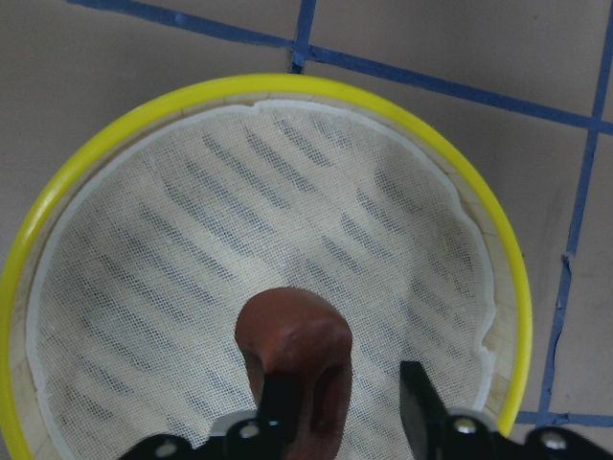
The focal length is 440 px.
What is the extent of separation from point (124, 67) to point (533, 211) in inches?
12.16

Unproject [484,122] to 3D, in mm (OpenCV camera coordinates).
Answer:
(130, -81, 330)

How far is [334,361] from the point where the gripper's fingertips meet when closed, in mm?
14

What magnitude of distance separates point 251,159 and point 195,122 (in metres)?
0.030

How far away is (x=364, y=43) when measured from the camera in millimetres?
307

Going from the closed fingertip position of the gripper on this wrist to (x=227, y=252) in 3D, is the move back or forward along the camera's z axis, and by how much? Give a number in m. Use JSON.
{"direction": "forward", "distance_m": 0.045}

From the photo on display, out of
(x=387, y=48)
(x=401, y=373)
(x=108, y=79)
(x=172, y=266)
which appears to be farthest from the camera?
(x=387, y=48)

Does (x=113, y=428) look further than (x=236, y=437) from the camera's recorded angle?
Yes

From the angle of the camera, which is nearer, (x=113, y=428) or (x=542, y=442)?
(x=542, y=442)

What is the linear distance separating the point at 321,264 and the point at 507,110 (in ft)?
0.701

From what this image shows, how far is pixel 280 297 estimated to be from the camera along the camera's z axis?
165mm

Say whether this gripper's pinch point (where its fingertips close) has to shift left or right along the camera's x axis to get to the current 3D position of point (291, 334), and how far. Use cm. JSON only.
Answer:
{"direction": "left", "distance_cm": 1.8}

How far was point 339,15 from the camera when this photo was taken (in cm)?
30.2

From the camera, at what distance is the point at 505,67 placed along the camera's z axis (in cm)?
33.1

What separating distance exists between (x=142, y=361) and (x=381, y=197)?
135 mm

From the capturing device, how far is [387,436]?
0.762 ft

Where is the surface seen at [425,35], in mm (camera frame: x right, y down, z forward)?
(83, -139, 316)

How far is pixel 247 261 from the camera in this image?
20.8 cm

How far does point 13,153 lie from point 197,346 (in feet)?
0.560

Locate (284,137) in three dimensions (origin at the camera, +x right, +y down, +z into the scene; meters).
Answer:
(-0.011, -0.043, 0.202)

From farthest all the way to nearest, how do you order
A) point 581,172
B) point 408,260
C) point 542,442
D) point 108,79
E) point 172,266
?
point 581,172 → point 108,79 → point 408,260 → point 172,266 → point 542,442

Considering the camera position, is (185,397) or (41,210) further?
(185,397)

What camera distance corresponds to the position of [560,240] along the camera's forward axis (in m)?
0.351

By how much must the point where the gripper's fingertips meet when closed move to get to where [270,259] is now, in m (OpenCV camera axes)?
(-0.031, -0.044, 0.051)

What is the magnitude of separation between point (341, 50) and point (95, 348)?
0.776ft

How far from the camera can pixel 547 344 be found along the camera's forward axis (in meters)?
0.355

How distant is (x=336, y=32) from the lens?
0.991 ft
